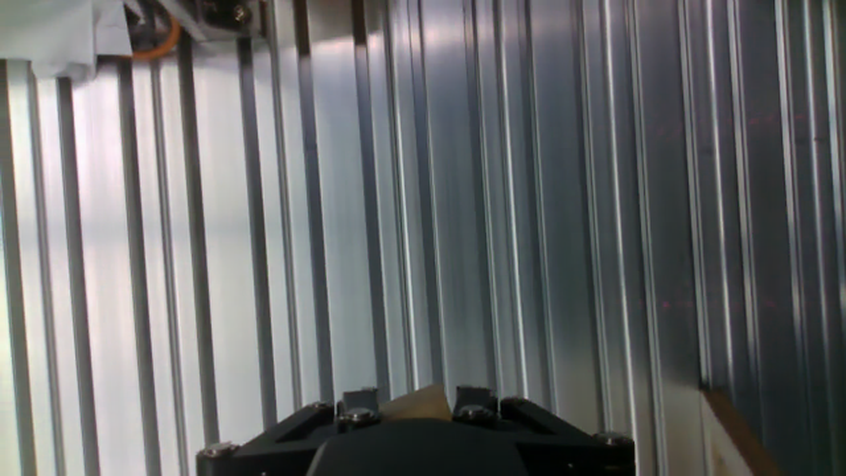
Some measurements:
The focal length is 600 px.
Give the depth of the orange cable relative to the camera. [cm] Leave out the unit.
40.1
